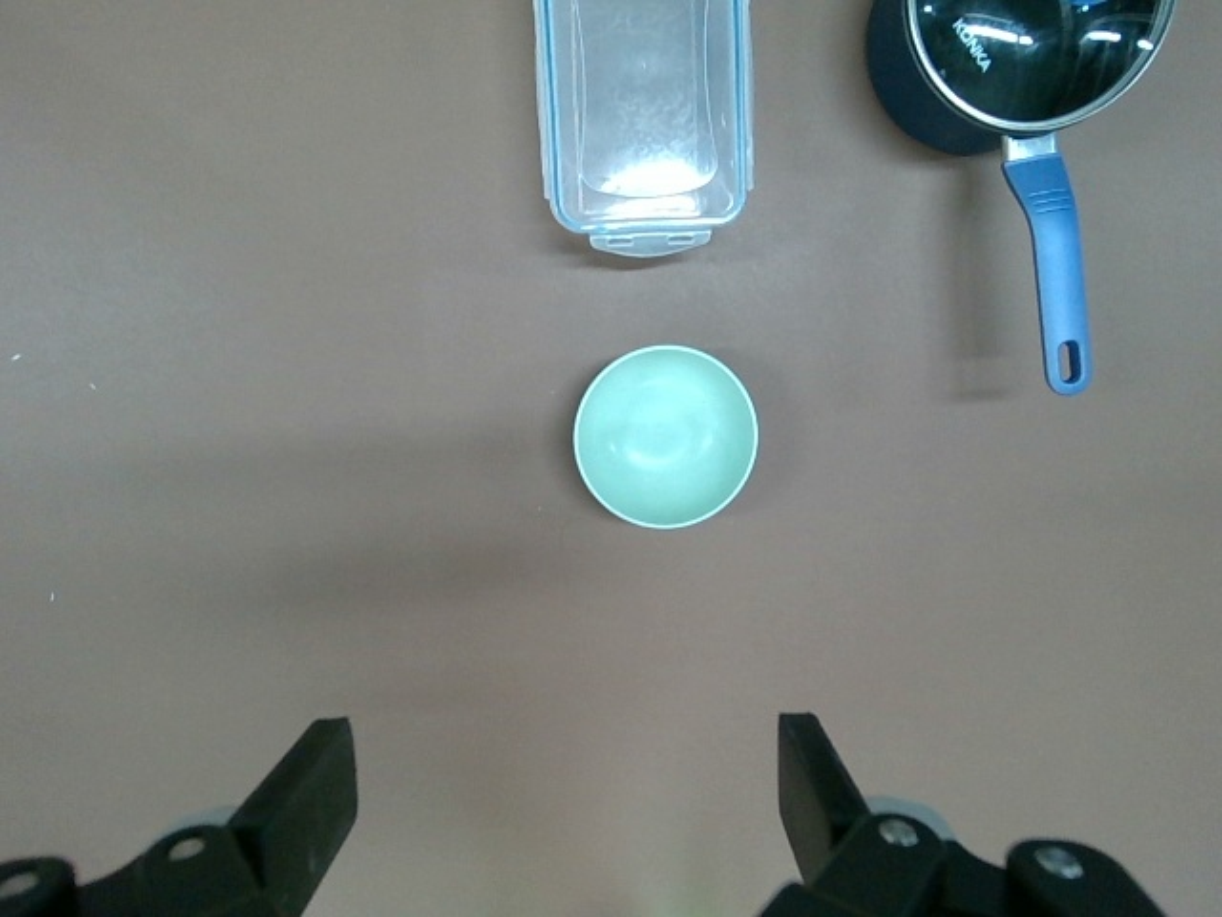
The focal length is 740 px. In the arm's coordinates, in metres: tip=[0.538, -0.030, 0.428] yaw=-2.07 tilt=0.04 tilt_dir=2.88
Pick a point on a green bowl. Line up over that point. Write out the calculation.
Green bowl: at (663, 430)
Spot straight below the gripper: (590, 459)
Offset right in the picture ≈ 0.057 m
Offset up in the picture ≈ 0.016 m
Picture right, in the arm's axes = (cos(yaw), sin(yaw)) = (cos(-2.07), sin(-2.07)) = (-0.479, -0.878)
Picture up, in the arm's axes = (-sin(yaw), cos(yaw)) = (0.878, -0.479)
Move = offset right * picture right + offset up * picture up = 0.057 * (-0.479, -0.878) + 0.016 * (0.878, -0.479) = (-0.013, -0.058) m
Goal = tip + move = (0.538, -0.030) + (-0.013, -0.058) = (0.525, -0.088) m
Length of the move = sqrt((-0.013)^2 + (-0.058)^2) = 0.059 m
Lined up before the move (within 0.02 m)? 0.059 >= 0.02, so no
